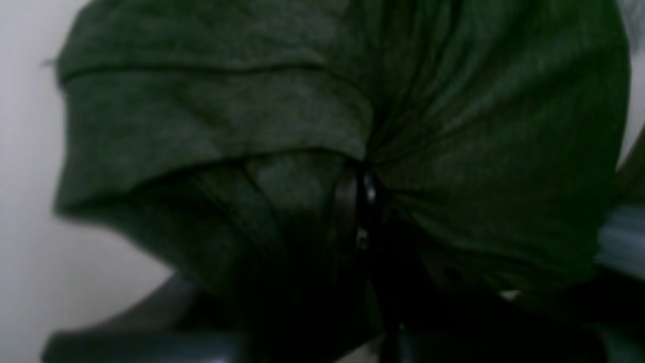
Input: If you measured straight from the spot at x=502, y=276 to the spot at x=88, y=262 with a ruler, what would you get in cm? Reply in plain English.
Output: I get 18.8 centimeters.
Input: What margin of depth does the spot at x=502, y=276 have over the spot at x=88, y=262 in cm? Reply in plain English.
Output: by 2.5 centimeters
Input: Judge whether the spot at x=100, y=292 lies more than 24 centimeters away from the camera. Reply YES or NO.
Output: NO.
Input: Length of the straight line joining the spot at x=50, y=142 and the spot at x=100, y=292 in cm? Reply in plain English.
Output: roughly 6.3 centimeters
